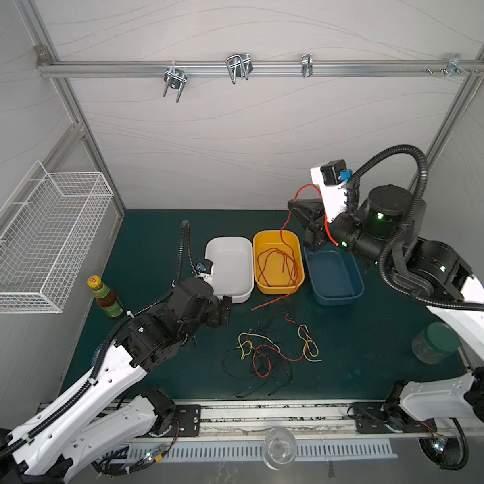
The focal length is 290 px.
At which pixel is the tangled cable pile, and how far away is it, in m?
(264, 353), 0.850 m
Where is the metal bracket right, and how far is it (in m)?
(453, 63), 0.783 m
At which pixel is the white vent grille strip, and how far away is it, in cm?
(169, 450), 70.4 cm
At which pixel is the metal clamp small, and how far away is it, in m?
(307, 69), 0.795 m
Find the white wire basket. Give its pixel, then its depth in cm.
(30, 257), 69.0 cm
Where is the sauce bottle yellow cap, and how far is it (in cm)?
(106, 300), 85.0 cm
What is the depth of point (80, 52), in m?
0.816
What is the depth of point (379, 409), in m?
0.762
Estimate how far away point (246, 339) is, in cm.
86.7
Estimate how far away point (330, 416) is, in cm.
76.5
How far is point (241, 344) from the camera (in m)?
0.864
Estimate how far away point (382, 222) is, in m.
0.371
